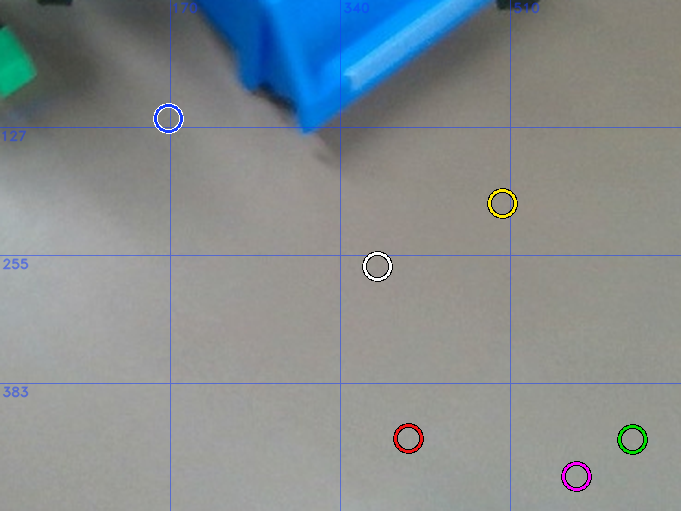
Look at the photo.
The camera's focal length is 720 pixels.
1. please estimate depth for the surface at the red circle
Measured from the camera, the surface at the red circle is 552 millimeters away.
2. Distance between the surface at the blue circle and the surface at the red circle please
A straight line from the surface at the blue circle to the surface at the red circle would be 314 millimeters long.
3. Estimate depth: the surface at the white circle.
The depth of the surface at the white circle is 578 millimeters.
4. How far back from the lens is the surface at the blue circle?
As far as I can tell, the surface at the blue circle is 574 millimeters from the camera.
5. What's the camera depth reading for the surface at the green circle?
Relative to the camera, the surface at the green circle sits at a depth of 581 millimeters.
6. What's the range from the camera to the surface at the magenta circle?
From the viewpoint of this photo, the surface at the magenta circle is 567 millimeters away.
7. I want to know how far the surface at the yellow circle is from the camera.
The camera sees the surface at the yellow circle at a depth of 607 millimeters.
